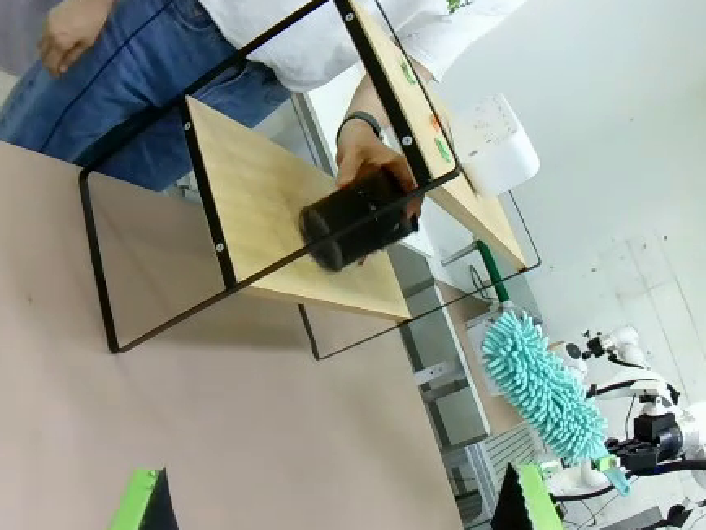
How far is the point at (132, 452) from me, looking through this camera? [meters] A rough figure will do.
0.49 m

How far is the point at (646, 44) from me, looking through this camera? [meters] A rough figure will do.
2.81 m

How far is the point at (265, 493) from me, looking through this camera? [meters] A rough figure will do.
0.63 m

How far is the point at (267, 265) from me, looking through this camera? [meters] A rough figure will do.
0.52 m

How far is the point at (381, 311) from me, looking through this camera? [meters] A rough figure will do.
0.72 m

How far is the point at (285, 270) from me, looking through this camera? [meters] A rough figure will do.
0.55 m

